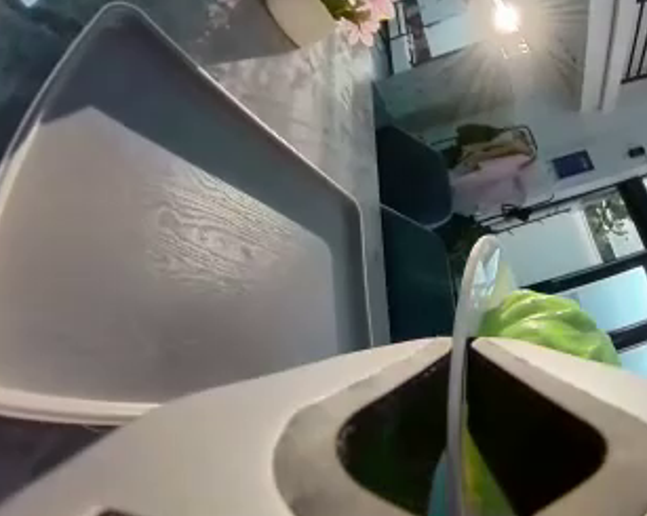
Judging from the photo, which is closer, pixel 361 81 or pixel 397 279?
pixel 397 279

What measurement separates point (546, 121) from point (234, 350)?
4230 mm

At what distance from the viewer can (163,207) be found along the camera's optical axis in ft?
0.823

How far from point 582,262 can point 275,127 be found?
367.1 cm

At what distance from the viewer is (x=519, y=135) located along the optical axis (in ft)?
9.232

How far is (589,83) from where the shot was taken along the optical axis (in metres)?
2.332

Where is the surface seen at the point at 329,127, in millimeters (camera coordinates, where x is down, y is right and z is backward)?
(-220, 1, -533)

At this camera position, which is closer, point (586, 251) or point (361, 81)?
point (361, 81)

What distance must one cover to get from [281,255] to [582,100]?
4148 mm

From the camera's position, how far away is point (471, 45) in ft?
11.824

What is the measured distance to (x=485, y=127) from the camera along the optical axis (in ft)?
10.033

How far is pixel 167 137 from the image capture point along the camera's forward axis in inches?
10.12

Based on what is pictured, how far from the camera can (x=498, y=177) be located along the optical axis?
9.742 feet

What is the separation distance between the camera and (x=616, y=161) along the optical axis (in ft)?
8.036

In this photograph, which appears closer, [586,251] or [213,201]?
[213,201]

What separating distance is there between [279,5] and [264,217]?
1.079 feet

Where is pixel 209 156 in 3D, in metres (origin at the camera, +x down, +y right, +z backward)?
(-0.085, -0.105, -0.292)
